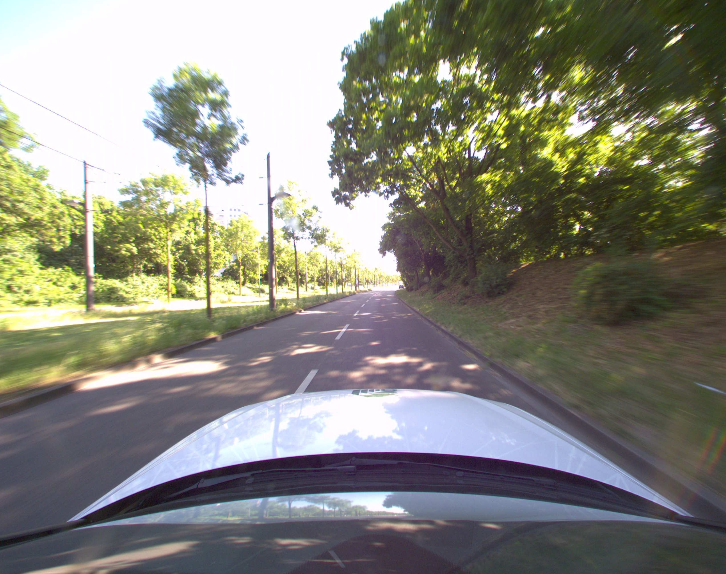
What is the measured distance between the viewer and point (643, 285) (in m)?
4.56

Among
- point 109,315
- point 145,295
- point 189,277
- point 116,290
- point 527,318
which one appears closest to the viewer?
point 527,318

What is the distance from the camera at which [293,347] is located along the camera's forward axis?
22.9 feet

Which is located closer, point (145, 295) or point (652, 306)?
point (652, 306)

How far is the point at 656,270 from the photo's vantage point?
474cm

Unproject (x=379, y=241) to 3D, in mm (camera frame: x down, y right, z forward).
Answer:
(-5901, 2209, 36359)

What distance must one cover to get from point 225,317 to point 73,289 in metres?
24.2

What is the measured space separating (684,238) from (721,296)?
5558 millimetres

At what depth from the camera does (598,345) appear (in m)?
4.50

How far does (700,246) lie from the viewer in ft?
18.9

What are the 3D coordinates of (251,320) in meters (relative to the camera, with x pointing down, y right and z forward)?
(1.26, -4.21, 10.65)

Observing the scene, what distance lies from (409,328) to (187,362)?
6687 mm

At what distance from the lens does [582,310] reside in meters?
5.41

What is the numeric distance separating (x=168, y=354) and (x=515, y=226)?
16.1m

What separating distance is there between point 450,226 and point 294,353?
38.2ft

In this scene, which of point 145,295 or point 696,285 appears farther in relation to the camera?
point 145,295

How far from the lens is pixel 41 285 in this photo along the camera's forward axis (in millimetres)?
22649

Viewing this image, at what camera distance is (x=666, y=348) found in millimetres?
3637

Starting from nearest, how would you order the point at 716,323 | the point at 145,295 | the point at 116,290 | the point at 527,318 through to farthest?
the point at 716,323
the point at 527,318
the point at 116,290
the point at 145,295

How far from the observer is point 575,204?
10401mm

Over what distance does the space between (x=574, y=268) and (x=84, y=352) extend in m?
12.4

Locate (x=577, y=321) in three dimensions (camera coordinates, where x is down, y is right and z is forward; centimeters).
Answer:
(70, 443, 558)

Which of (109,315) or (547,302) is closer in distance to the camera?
(547,302)
